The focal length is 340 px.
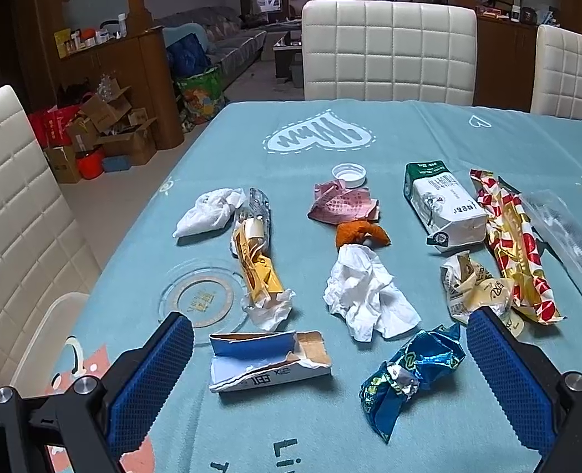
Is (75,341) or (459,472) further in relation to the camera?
(75,341)

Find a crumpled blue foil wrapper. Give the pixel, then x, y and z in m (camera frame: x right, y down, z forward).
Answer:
(409,376), at (0.070, 0.087, 0.188)

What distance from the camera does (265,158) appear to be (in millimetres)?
459

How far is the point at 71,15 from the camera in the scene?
1759 mm

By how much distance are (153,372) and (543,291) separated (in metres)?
0.278

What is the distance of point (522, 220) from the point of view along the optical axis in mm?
273

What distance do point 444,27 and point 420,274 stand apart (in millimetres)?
605

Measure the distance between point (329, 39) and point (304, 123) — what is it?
25.7cm

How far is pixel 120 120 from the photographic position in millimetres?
2013

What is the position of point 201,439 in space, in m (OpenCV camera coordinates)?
(-0.063, 0.135, 0.193)

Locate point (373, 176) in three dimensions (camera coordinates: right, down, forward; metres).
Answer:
(0.100, -0.073, 0.404)

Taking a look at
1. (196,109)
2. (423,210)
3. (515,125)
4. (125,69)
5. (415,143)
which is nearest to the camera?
(423,210)

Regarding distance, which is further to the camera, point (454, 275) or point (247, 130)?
point (247, 130)

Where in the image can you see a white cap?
[349,174]

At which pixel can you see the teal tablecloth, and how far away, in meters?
(307, 460), 0.178 meters

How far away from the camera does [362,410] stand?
200 millimetres

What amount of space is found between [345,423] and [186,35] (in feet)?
9.528

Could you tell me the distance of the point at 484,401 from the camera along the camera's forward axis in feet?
0.611

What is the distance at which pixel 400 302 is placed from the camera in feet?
0.830

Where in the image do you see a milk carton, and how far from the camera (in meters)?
(443, 205), 0.289 meters

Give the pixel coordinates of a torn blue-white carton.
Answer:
(268,362)

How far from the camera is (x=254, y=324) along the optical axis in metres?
0.242
